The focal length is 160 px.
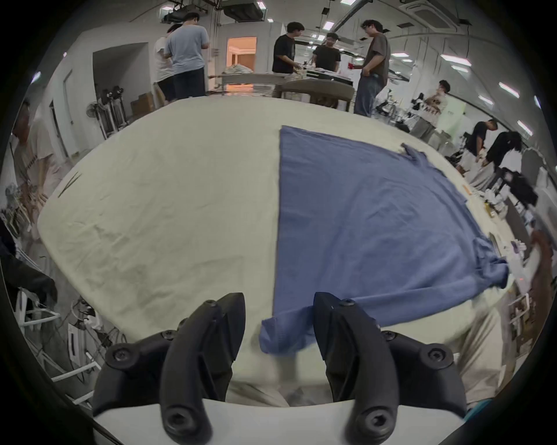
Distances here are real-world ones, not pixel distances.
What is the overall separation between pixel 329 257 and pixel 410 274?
0.125m

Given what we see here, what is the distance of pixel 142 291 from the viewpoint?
0.121 m

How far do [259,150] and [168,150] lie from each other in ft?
0.681

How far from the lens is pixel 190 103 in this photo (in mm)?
631

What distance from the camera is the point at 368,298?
5.54 inches

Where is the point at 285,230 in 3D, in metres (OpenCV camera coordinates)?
(0.008, 0.009, 0.192)

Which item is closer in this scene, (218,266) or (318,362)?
(318,362)

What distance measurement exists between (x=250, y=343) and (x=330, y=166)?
11.98 inches

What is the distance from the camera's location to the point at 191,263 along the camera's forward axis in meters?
0.152

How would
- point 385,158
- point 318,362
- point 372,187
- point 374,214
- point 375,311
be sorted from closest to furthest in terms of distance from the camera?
point 318,362 < point 375,311 < point 374,214 < point 372,187 < point 385,158

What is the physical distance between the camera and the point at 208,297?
13.6cm

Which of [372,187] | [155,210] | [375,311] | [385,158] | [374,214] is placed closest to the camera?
[375,311]

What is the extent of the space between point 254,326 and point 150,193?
23.9cm

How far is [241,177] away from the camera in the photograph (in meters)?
0.244

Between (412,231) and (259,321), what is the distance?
26.6 centimetres

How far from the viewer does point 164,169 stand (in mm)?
244

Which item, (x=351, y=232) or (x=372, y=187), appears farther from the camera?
(x=372, y=187)

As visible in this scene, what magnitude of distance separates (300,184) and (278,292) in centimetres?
16.5

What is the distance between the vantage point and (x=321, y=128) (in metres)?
0.446

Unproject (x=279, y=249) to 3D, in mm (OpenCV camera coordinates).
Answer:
(1, 29, 176)

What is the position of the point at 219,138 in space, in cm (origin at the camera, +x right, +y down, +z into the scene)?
(-13.9, -19.7, 33.2)

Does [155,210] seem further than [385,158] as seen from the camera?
No

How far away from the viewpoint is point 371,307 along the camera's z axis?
0.440ft
